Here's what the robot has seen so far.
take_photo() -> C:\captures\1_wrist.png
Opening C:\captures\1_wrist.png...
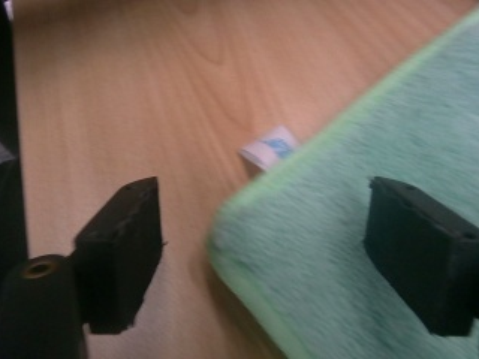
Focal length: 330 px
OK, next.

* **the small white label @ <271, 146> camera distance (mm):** 132
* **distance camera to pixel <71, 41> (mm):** 177
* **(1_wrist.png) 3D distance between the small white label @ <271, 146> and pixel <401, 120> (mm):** 52
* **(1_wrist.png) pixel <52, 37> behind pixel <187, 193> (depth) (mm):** 50
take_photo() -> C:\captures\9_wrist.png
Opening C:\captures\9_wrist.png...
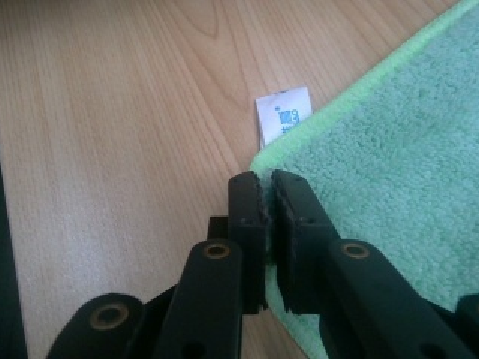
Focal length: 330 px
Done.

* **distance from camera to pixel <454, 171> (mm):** 96
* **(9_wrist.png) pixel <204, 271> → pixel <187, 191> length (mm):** 60
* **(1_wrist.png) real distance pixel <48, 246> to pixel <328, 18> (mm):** 161
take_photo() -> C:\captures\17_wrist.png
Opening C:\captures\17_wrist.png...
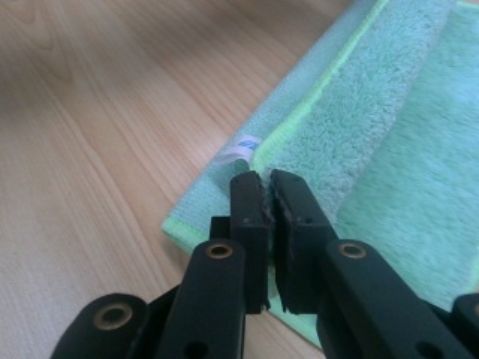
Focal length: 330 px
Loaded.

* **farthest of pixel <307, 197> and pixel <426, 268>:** pixel <426, 268>
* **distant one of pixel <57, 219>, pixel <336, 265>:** pixel <57, 219>
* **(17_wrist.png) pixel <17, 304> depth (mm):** 151
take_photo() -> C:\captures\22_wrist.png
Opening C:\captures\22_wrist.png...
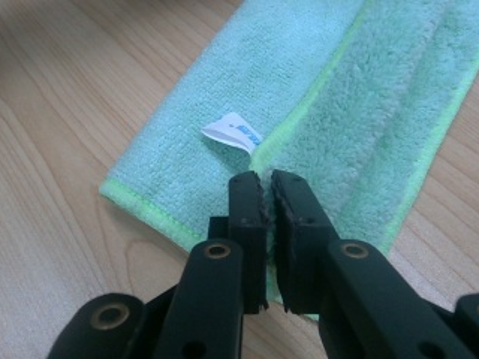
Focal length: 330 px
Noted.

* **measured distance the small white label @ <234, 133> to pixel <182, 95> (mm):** 38
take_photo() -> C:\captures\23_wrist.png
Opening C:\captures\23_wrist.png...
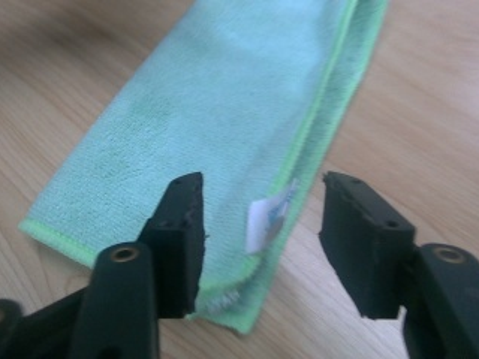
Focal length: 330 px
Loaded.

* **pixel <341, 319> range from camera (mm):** 146
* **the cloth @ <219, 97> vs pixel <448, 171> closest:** pixel <448, 171>
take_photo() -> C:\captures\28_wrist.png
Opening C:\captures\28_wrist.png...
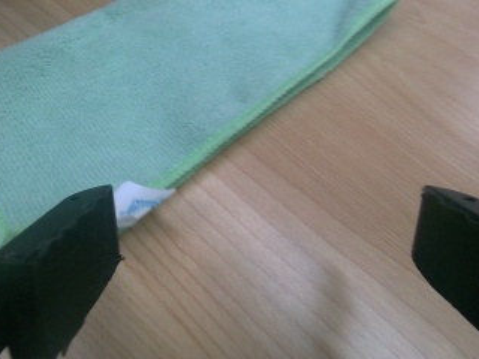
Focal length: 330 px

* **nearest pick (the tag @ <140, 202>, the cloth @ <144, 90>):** tag
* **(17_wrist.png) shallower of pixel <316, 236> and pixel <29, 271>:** pixel <316, 236>
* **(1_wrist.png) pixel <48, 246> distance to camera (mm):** 128
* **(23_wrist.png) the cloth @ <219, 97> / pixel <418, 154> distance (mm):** 120
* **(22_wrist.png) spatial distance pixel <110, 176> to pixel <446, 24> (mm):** 178
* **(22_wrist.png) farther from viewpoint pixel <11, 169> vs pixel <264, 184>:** pixel <11, 169>
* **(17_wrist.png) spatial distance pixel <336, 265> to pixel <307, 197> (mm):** 25
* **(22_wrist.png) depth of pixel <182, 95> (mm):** 156
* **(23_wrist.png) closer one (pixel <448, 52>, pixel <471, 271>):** pixel <471, 271>
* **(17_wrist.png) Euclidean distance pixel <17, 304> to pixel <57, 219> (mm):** 43
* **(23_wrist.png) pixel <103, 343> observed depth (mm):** 47
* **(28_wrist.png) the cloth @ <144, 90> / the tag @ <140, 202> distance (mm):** 73
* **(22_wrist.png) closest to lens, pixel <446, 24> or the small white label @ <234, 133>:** small white label @ <234, 133>
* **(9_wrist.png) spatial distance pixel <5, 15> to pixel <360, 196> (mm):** 184
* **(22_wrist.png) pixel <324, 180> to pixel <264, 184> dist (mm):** 22
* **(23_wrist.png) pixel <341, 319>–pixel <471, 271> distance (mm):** 94
